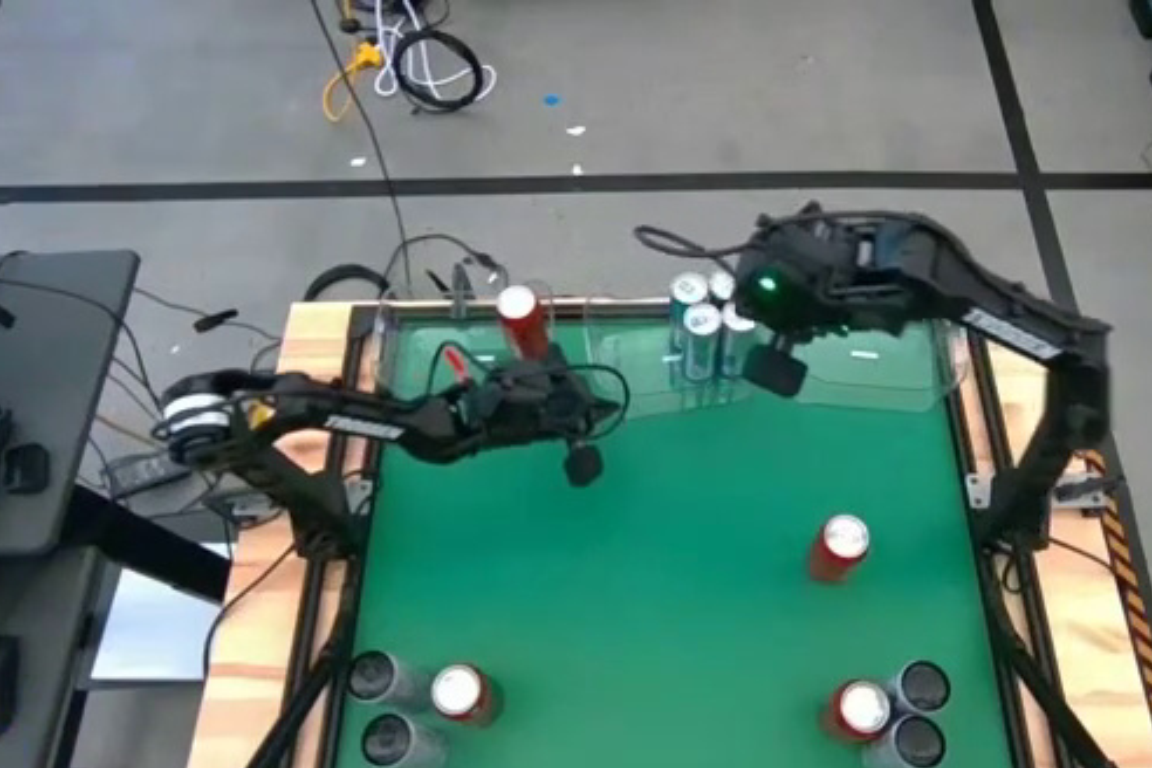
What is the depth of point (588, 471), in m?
0.928
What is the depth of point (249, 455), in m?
0.703
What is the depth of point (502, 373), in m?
0.838
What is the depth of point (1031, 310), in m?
0.613
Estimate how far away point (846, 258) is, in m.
0.609
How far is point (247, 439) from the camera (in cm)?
68.2
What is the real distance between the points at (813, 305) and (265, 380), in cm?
52.3
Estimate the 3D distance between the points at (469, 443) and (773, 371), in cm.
35.7
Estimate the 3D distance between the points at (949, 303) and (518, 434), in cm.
52.6
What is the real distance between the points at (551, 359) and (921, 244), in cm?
52.3
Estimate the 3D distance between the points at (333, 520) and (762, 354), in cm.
55.6
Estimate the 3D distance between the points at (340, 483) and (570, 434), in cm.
29.5
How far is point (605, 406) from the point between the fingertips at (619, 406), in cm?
2.6
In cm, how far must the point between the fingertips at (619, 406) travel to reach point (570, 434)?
9.6
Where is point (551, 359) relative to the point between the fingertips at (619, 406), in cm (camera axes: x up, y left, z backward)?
6.0, 8.5, 5.8
